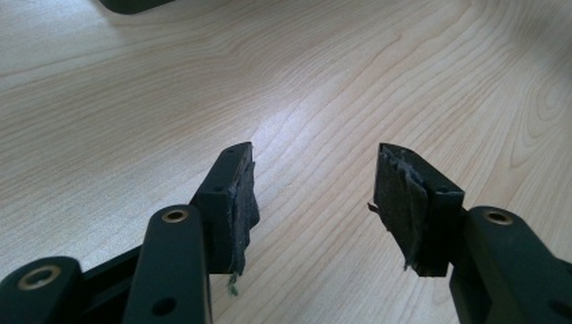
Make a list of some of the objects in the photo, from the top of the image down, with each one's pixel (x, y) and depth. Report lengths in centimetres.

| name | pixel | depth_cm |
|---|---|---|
| black plastic object | [225, 200] | 8.8 |
| black plastic object | [421, 208] | 8.8 |

